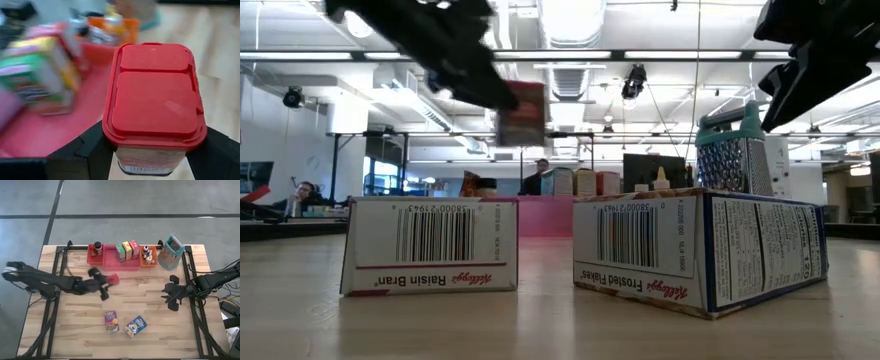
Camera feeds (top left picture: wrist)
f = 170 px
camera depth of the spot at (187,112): 75 mm
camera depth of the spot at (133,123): 75 mm
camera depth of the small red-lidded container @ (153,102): 80 mm
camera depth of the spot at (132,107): 80 mm
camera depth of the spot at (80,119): 335 mm
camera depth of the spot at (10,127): 364 mm
